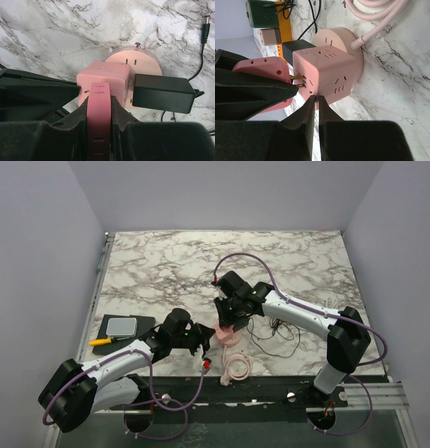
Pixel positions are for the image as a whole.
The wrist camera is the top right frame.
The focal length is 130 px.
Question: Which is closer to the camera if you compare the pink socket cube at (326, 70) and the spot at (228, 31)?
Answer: pink socket cube at (326, 70)

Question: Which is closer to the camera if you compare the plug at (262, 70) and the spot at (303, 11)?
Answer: plug at (262, 70)

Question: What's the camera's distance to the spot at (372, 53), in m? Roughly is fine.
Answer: 0.17

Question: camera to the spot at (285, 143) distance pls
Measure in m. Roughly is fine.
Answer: 0.04

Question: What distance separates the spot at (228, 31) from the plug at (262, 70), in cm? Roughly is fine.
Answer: 81

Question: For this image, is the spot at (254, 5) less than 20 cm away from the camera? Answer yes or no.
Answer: no

